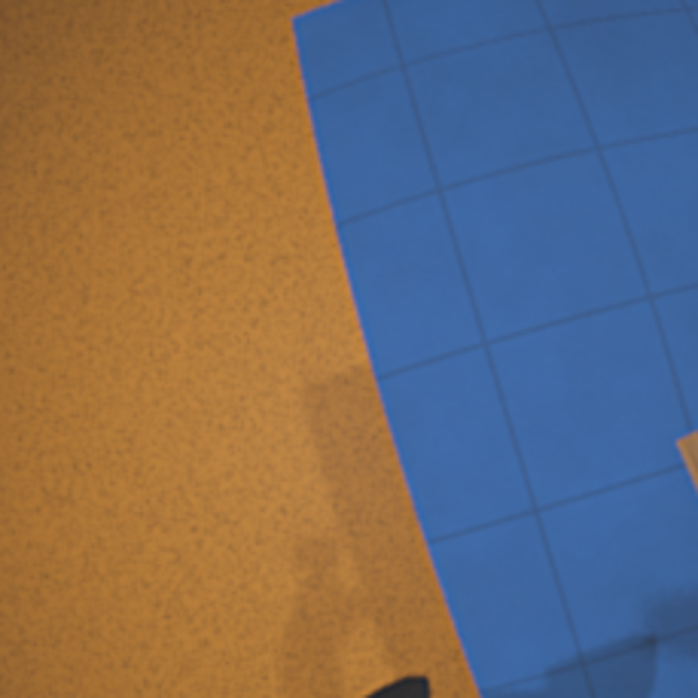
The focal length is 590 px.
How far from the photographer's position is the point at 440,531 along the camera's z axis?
0.181 m

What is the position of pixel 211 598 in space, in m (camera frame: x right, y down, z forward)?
(-0.304, 0.483, 1.112)

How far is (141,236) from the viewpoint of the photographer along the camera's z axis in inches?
49.56

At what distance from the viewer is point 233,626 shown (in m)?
1.092

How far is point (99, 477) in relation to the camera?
1225 millimetres

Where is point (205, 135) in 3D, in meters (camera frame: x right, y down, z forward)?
(-0.338, -0.472, 1.246)

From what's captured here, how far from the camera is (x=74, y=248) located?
4.334ft

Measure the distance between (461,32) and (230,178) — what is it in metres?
1.075

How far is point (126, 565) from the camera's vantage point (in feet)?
3.883

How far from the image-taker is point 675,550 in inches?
6.19

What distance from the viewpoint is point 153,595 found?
1.156m

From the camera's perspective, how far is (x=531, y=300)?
181mm

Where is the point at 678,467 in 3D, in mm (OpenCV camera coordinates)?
(103, 36, 161)
